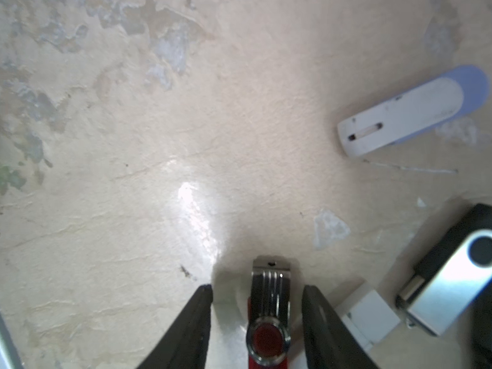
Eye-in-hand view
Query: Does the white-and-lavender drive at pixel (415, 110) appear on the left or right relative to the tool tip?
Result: Right for the white-and-lavender drive at pixel (415, 110).
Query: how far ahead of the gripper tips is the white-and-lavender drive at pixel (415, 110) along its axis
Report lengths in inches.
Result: About 1.1 in, forward only.
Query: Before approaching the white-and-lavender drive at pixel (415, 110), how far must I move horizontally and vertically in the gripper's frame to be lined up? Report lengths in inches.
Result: Aligning the claw with the white-and-lavender drive at pixel (415, 110) in gripper coordinates takes 2.5 in right and 2.9 in up.
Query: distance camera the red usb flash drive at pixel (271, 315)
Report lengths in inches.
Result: About 3.6 in from the camera.
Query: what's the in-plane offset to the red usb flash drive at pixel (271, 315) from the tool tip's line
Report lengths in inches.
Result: 0.2 in right and 0.1 in down should do it.
